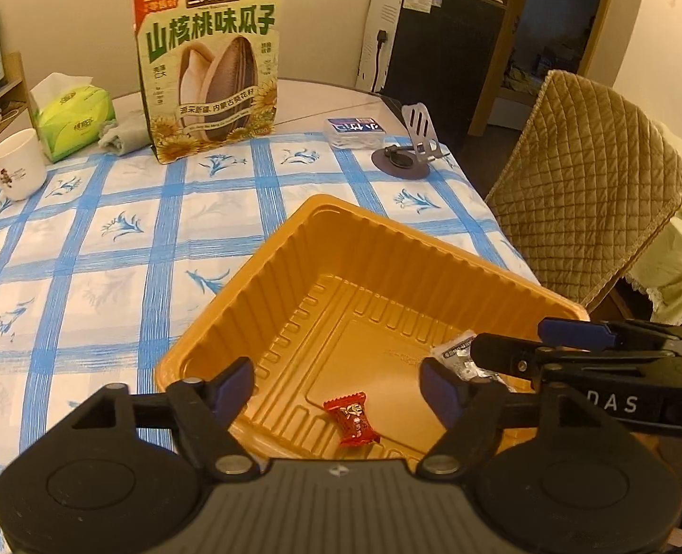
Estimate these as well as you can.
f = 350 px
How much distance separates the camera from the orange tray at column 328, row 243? 31.3 cm
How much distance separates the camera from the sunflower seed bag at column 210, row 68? 36.9 cm
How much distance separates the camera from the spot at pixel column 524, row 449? 5.9 cm
